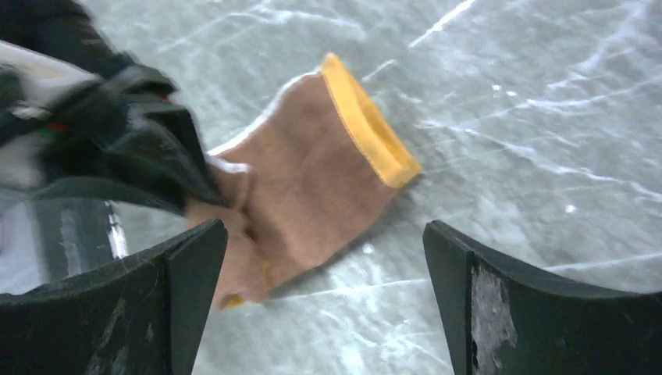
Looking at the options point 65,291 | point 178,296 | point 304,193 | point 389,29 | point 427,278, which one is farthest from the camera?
point 389,29

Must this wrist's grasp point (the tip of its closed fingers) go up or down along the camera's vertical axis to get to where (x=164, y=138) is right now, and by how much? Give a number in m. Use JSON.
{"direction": "up", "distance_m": 0.043}

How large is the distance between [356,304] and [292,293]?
0.053 m

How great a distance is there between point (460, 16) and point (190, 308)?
0.264 meters

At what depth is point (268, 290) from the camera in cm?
26.2

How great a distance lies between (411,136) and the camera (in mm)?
252

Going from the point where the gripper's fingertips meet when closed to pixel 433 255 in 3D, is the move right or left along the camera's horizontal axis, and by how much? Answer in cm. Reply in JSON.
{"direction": "right", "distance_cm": 4.4}

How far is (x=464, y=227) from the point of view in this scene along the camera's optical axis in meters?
0.227

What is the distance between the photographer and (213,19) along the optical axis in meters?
0.358

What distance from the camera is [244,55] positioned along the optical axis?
33.1 centimetres

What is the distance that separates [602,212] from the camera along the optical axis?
0.654 feet

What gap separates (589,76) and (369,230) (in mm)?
176

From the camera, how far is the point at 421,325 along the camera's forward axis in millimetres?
225

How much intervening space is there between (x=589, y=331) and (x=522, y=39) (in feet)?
0.787

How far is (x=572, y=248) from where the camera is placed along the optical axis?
202 millimetres

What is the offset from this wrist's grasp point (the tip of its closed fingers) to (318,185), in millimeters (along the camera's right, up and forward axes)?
(-8, 19, 97)

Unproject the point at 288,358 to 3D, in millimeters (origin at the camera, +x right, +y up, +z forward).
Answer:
(-37, -130, 254)

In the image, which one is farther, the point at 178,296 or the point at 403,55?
the point at 403,55

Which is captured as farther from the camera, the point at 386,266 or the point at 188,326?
the point at 386,266

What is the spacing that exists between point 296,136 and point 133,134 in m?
0.126

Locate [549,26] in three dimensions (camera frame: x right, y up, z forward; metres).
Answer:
(0.146, 0.109, 0.230)

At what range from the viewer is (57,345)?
0.061 metres

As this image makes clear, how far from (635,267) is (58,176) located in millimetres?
300

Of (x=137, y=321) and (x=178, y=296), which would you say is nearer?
(x=137, y=321)

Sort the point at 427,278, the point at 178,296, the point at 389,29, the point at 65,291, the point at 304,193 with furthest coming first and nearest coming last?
the point at 389,29, the point at 304,193, the point at 427,278, the point at 178,296, the point at 65,291

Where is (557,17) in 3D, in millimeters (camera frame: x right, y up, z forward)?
(151, 115, 230)

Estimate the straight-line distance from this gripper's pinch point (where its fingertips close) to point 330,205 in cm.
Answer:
9.2
